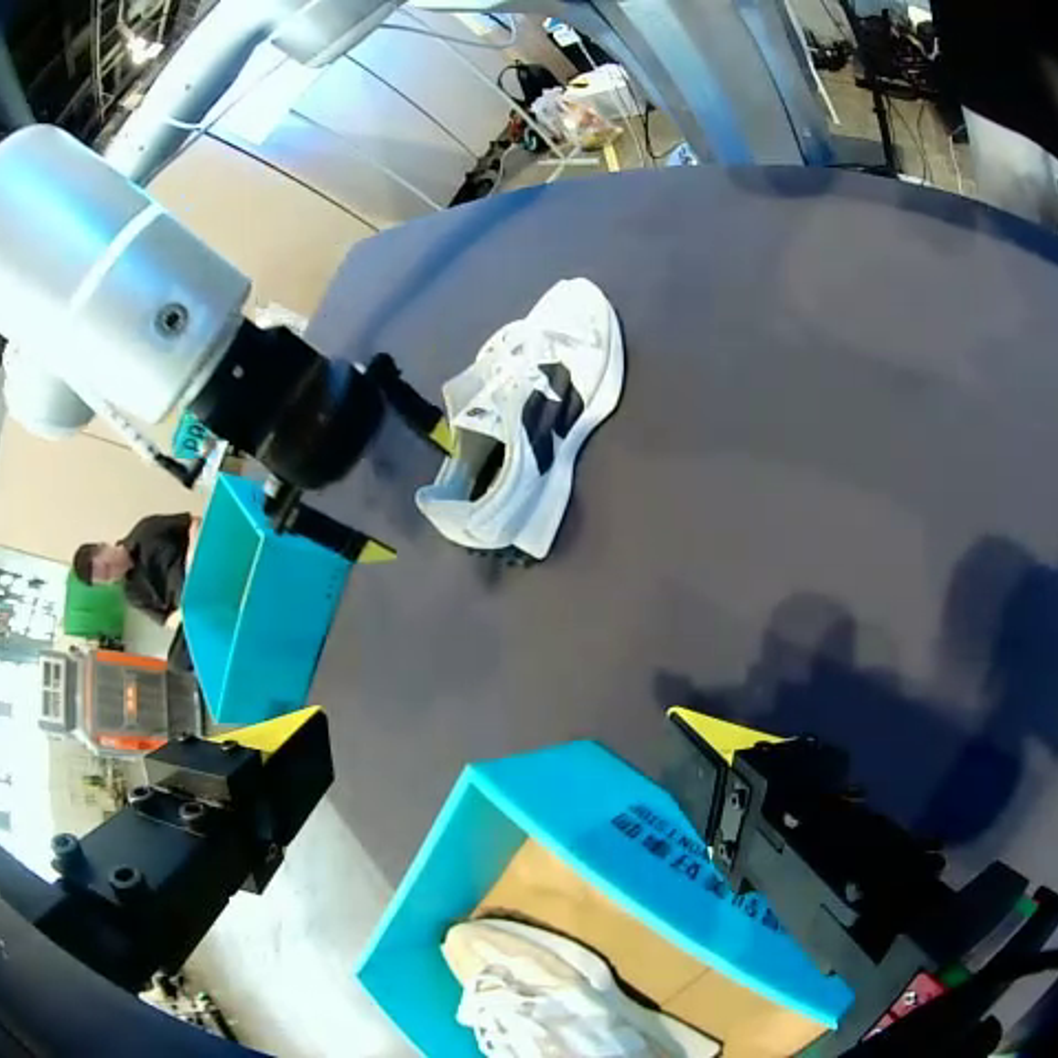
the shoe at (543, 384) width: 131 millimetres
